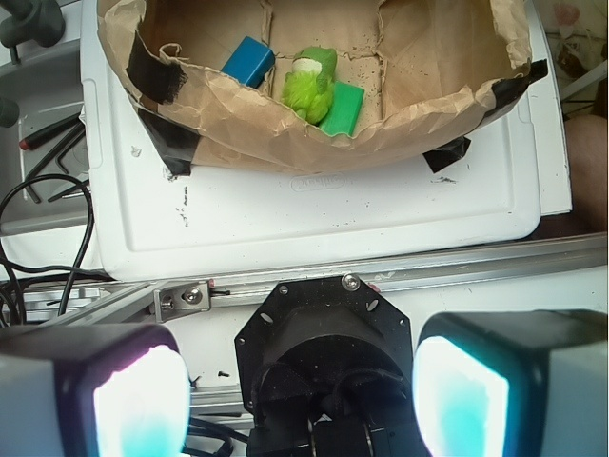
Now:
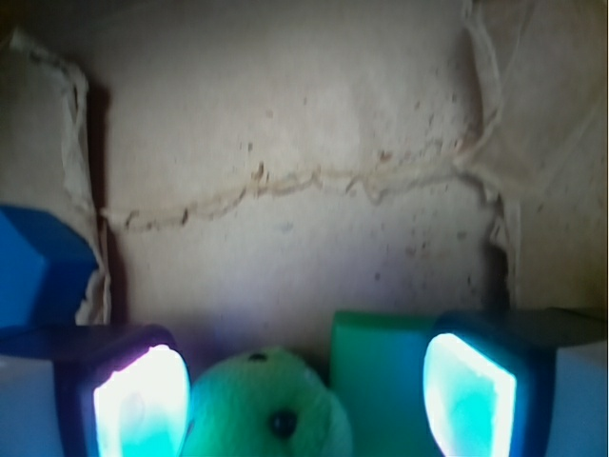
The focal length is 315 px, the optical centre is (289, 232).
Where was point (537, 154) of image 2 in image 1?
[393, 51]
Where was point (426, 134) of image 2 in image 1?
[366, 44]
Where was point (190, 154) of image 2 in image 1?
[298, 39]
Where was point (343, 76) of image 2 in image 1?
[346, 25]
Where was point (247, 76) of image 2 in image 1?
[318, 20]
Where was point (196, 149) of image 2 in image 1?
[300, 38]
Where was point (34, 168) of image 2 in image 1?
[238, 34]
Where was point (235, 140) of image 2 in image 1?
[312, 37]
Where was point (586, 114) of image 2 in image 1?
[409, 43]
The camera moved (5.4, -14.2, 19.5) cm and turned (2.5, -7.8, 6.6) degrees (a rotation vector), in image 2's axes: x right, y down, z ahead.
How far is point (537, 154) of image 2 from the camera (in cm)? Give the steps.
Same point in image 1: (393, 51)
Lens distortion: too large to triangulate
Estimated depth ≈ 6.7 cm
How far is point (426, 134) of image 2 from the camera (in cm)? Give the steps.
Same point in image 1: (366, 44)
Lens distortion: too large to triangulate
Estimated depth ≈ 7.5 cm
